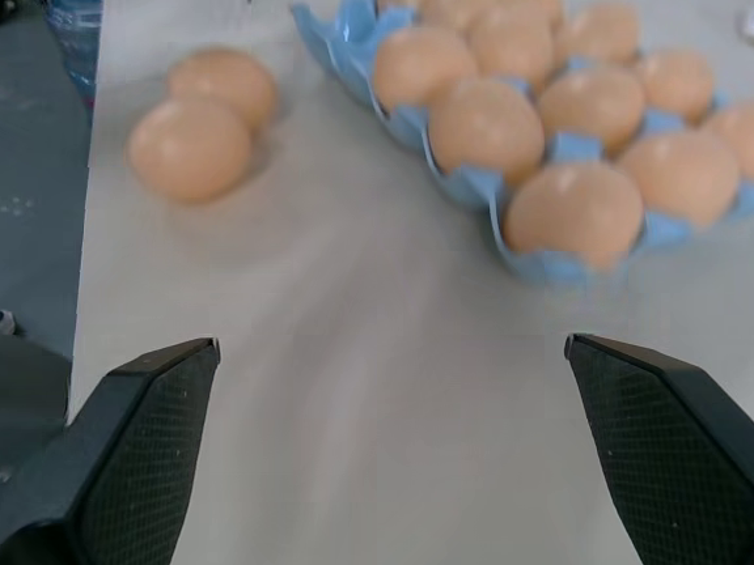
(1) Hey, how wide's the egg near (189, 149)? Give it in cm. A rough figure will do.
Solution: 5 centimeters
